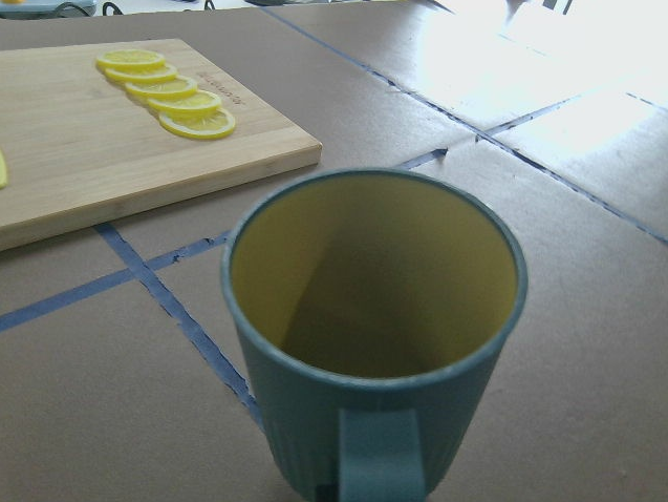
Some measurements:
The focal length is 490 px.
- the spot at pixel <436, 62> observed depth (inches): 27.0
- the spot at pixel <310, 384> observed depth (inches): 4.2
- the spot at pixel <82, 171> observed depth (inches): 12.4
- the spot at pixel <582, 448> observed depth (inches): 9.9
